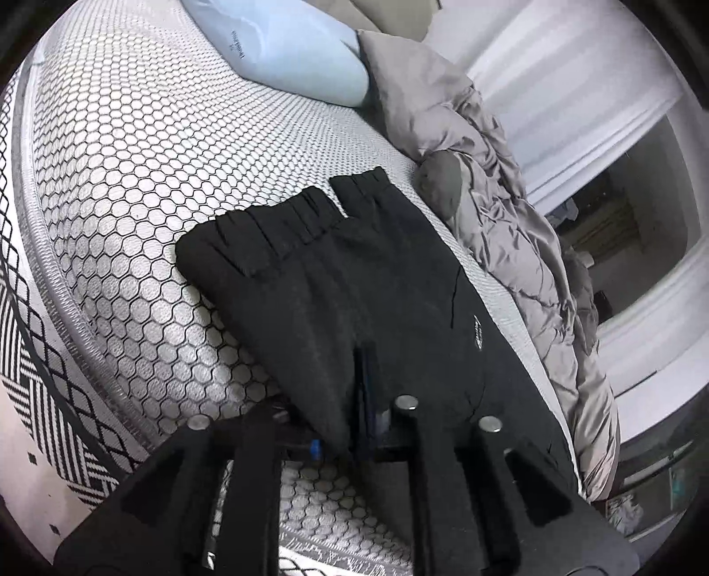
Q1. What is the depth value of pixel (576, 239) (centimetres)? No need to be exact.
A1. around 325 cm

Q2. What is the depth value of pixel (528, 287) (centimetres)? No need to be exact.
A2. around 70 cm

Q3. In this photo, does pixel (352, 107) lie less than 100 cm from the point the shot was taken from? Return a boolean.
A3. true

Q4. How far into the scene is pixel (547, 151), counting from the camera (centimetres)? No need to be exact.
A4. around 146 cm

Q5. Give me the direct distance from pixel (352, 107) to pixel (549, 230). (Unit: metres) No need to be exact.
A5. around 0.73 m

